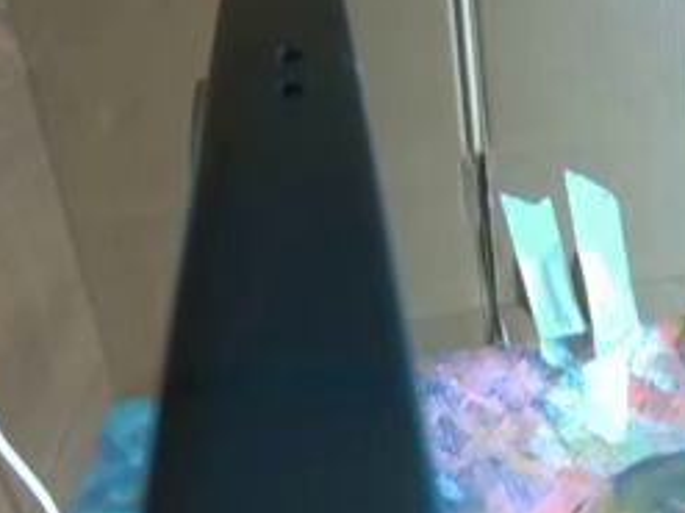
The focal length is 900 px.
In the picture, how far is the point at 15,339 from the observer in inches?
29.21

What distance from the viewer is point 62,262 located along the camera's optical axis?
0.905 meters

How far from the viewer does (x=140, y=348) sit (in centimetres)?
101.3

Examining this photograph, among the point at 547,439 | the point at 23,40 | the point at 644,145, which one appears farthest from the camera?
the point at 547,439

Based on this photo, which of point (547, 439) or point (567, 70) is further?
point (547, 439)

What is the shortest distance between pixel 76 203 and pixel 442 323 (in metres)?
0.423

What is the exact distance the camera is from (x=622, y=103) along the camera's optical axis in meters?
0.962

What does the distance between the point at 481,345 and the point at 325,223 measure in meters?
0.977

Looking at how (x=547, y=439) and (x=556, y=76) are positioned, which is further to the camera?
(x=547, y=439)

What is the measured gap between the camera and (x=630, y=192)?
99.0 cm

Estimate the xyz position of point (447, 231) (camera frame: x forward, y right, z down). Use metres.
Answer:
(0.991, 0.112, -0.025)

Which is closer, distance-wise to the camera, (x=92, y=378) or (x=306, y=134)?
(x=306, y=134)

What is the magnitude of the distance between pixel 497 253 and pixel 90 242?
0.444 m

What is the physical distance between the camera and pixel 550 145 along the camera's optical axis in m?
0.969

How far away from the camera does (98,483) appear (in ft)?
3.132

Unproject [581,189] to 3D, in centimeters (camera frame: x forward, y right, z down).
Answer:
(98.7, 25.1, -6.8)

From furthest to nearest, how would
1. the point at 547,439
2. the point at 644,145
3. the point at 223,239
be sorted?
the point at 547,439
the point at 644,145
the point at 223,239

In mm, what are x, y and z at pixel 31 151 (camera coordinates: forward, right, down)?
(880, -305, -102)

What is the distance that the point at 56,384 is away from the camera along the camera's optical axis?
824mm

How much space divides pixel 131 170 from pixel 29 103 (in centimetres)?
12.1

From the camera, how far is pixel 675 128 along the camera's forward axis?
0.973 metres

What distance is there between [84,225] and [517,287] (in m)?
0.478

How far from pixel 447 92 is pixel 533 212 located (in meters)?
0.160
